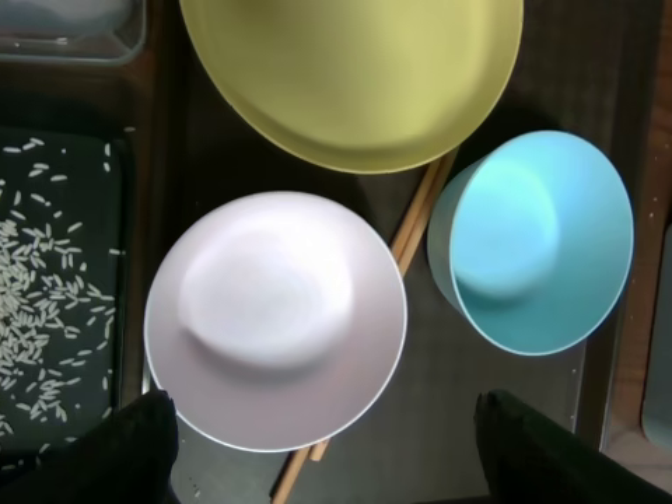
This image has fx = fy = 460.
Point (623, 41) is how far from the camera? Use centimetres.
30.5 cm.
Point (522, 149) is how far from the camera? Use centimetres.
25.2 cm.
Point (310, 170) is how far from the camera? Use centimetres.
24.9 cm.
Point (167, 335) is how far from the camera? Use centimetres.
21.0 cm.
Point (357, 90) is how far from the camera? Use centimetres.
25.2 cm.
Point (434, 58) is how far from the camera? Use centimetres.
26.4 cm.
